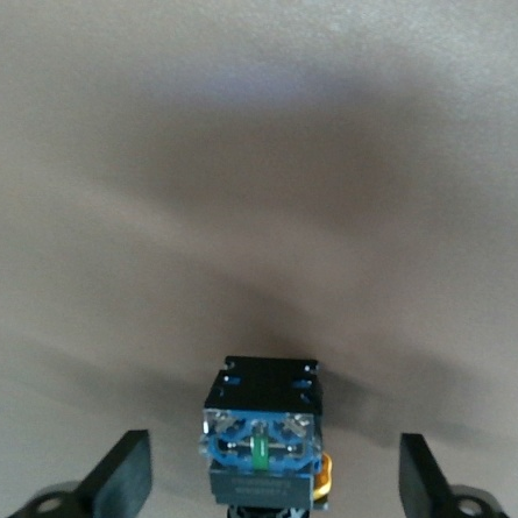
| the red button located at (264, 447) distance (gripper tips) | 0.028 m. |
